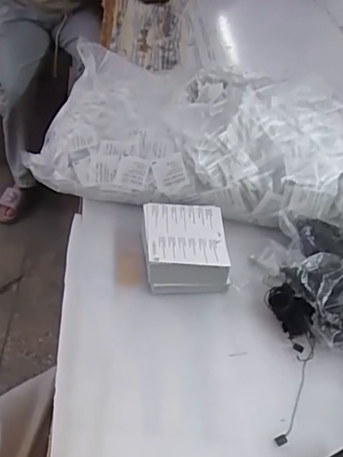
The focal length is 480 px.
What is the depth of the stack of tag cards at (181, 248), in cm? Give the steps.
Opposite edges: (186, 205), (186, 293)
Real span ≈ 10.5 cm
Span in the image = 293 - 205 = 88 px
Depth = focal length × real span / span in the image = 480 × 10.5 / 88 = 57.3 cm
